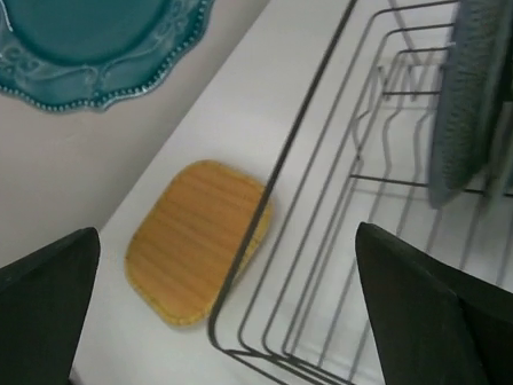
- Splitting the photo down the middle, which half would be wrong to throw away if the part of the grey-blue plate @ (490,1) is needed, right or left?
- right
- Starting from the centre of the picture, which direction leads toward the grey-blue plate @ (490,1), right or left?
- right
